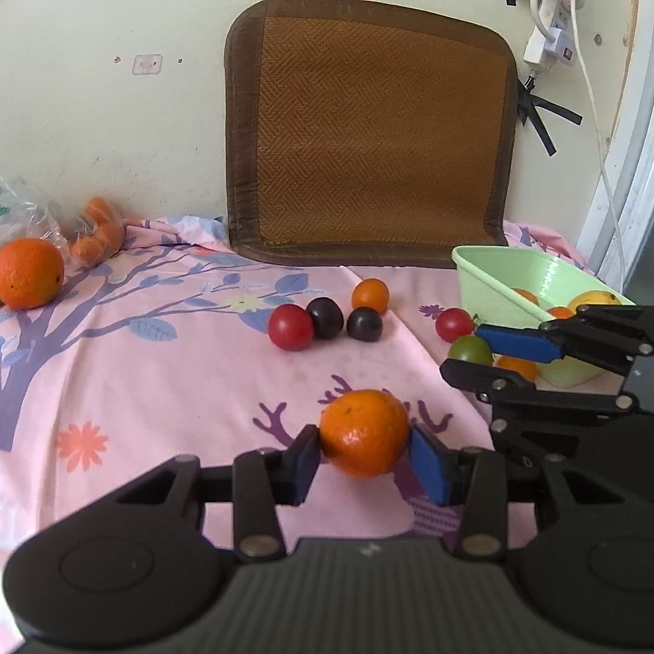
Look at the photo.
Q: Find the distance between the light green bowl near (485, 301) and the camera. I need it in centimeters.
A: Close to 29.6cm.
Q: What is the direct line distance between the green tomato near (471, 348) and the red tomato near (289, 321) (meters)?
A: Best guess: 0.112m.
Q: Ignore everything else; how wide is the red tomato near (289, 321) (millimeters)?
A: Looks like 29mm.
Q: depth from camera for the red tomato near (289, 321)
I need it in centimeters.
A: Around 23.3cm.
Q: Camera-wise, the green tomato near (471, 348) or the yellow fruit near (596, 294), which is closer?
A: The nearer one is the green tomato.
